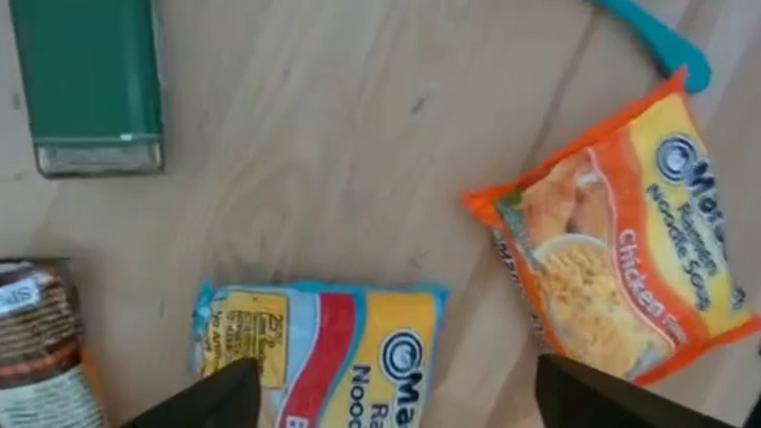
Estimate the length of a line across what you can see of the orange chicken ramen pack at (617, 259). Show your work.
Physical size ≈ 10.3 cm
Endpoints: (532, 309), (716, 203)
Size in the image = √((716 − 532)² + (309 − 203)²) = 212 px
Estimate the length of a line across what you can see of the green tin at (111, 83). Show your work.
Physical size ≈ 4.2 cm
Endpoints: (24, 89), (160, 81)
Size in the image = √((160 − 24)² + (89 − 81)²) = 136 px
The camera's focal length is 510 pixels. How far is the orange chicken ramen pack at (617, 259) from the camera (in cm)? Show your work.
Depth = focal length × physical size ÷ size in the image = 510 × 10.3 ÷ 212 = 24.8 cm
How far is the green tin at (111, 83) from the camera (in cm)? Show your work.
Depth = focal length × physical size ÷ size in the image = 510 × 4.2 ÷ 136 = 15.8 cm
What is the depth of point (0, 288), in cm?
18.2
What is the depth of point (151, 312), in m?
0.222
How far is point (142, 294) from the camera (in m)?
0.220
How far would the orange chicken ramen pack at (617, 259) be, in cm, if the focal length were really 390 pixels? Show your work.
Depth = focal length × physical size ÷ size in the image = 390 × 10.3 ÷ 212 = 18.9 cm
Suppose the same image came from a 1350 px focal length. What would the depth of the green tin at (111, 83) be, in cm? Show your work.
Depth = focal length × physical size ÷ size in the image = 1350 × 4.2 ÷ 136 = 41.7 cm
